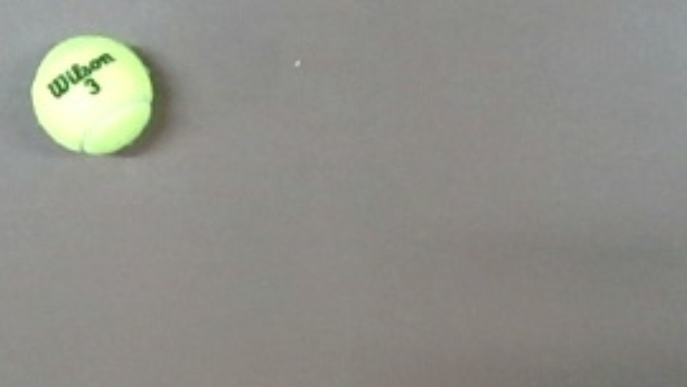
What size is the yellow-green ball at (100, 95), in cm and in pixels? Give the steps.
Physical size ≈ 6.8 cm
Opposite edges: (31, 95), (151, 95)
Apparent size = 151 - 31 = 120 px
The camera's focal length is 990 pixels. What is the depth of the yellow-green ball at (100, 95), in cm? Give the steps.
Depth = focal length · physical size / apparent size = 990 · 6.8 / 120 = 56.1 cm
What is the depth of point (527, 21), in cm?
60.8
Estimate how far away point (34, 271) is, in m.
0.627
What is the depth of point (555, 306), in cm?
63.2
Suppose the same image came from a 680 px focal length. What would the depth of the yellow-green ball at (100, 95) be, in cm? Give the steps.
Depth = focal length · physical size / apparent size = 680 · 6.8 / 120 = 38.5 cm
